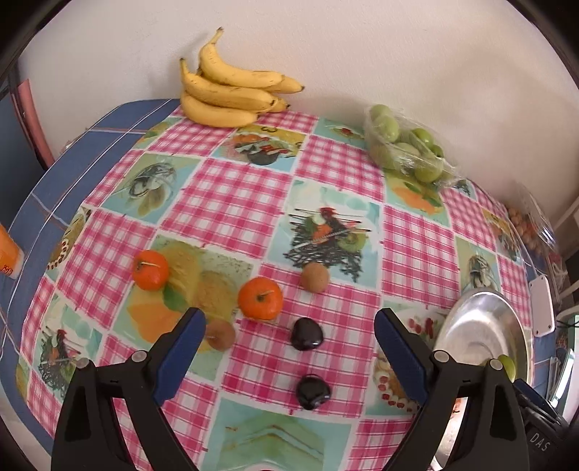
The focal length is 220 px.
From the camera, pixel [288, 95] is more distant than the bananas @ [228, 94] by 7.2 cm.
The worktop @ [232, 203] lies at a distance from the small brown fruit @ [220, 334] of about 14.9 cm.
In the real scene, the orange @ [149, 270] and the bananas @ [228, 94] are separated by 29.3 cm, point to point.
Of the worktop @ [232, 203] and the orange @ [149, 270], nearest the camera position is the orange.
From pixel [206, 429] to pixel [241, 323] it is 10.4 cm.
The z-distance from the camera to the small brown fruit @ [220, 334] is 15.5 cm.
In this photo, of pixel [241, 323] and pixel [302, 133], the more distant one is pixel [302, 133].
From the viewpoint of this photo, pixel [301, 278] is 19.7 cm away.
